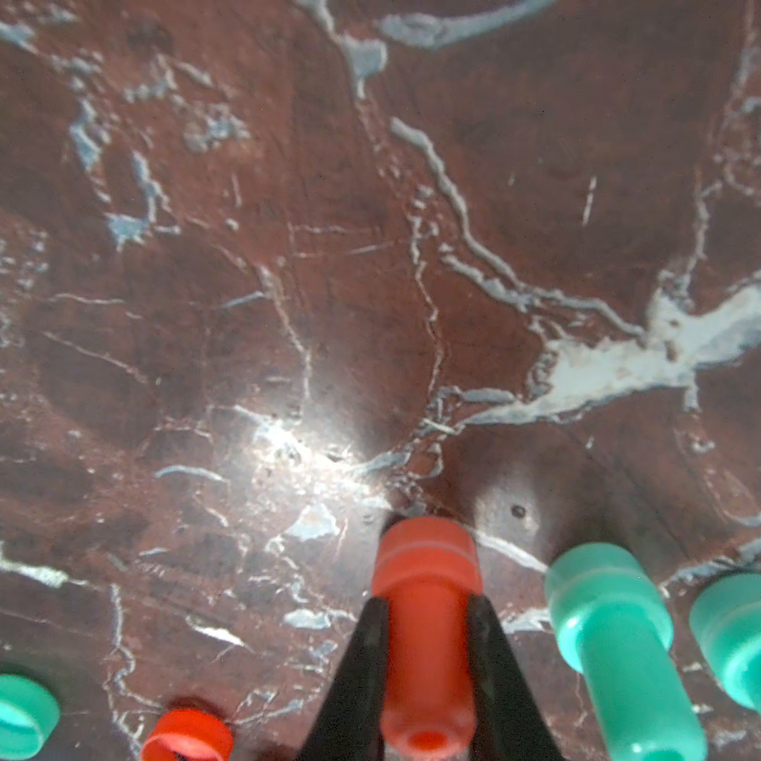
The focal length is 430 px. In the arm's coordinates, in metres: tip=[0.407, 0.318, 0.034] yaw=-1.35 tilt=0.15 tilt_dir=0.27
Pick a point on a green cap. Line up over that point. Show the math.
Green cap: at (5, 720)
Going straight down, the gripper lands at: (427, 618)
Gap right in the picture ≈ -0.131 m
Gap up in the picture ≈ -0.060 m
Picture right, in the arm's axes = (cos(yaw), sin(yaw)) = (cos(-1.35), sin(-1.35)) = (0.219, -0.976)
Picture up, in the arm's axes = (-sin(yaw), cos(yaw)) = (0.976, 0.219)
Move = gap right × picture right + gap up × picture up = -0.131 × (0.219, -0.976) + (-0.060) × (0.976, 0.219) = (-0.087, 0.115) m
Goal = tip + move = (0.407, 0.318) + (-0.087, 0.115) = (0.320, 0.433) m
Length of the move = √((-0.087)² + 0.115²) = 0.144 m
Lined up before the move (within 0.02 m)? 0.144 ≥ 0.02, so no
